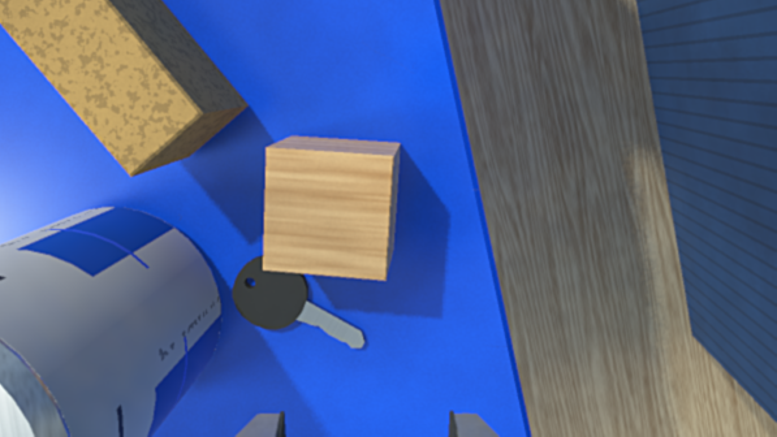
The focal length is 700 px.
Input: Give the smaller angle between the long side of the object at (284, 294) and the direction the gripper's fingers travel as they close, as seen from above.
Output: 38 deg
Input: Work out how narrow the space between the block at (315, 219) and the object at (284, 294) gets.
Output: 0.006 m
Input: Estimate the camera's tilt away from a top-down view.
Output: 13 deg
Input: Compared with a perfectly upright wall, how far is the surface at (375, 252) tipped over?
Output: 90 deg
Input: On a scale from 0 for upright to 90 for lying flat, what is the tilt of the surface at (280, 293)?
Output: 90 deg
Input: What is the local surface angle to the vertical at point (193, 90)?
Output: 1 deg
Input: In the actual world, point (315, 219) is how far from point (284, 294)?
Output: 0.051 m
